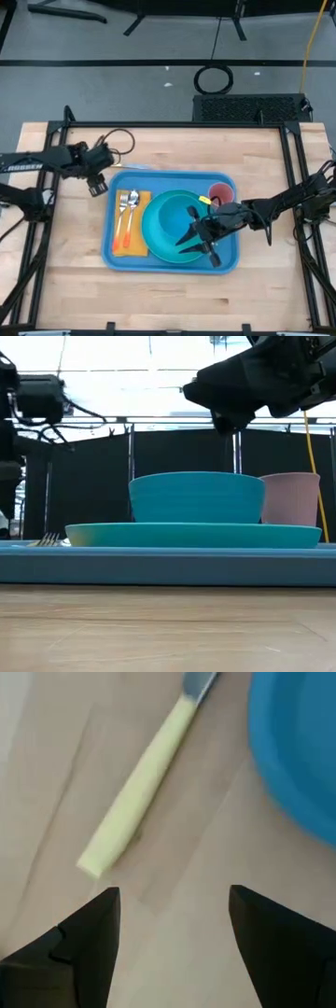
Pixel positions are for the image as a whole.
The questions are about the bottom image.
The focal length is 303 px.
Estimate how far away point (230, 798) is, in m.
0.158
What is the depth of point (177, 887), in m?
0.173
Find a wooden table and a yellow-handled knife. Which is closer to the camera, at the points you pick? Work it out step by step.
Wooden table: pixel (12, 812), depth ≈ 20.4 cm
Yellow-handled knife: pixel (133, 794), depth ≈ 17.1 cm
Compare the depths: 17.1 < 20.4
Answer: yellow-handled knife
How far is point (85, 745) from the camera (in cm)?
18.1
